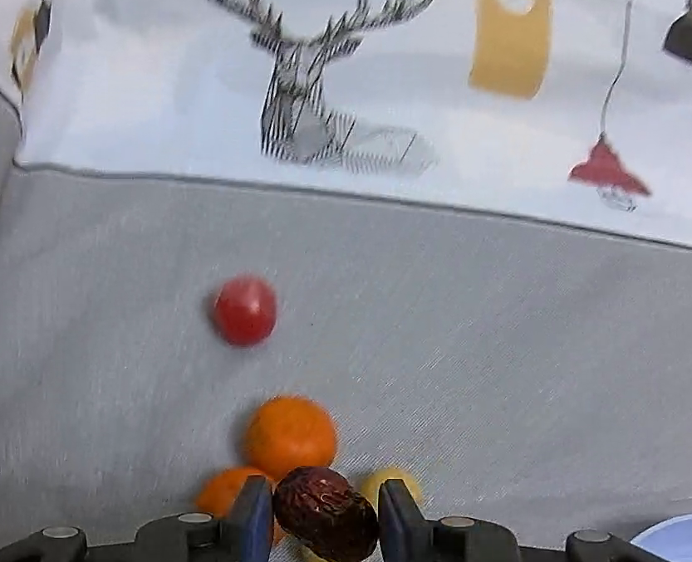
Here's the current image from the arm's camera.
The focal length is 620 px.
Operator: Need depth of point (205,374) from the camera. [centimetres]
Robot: Looks like 28.8 cm.
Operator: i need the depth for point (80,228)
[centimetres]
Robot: Looks like 33.1 cm.
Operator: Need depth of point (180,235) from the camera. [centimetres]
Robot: Depth: 34.6 cm.
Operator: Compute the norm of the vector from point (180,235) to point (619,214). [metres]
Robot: About 0.328 m, straight-line.
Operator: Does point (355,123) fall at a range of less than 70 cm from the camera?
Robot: yes
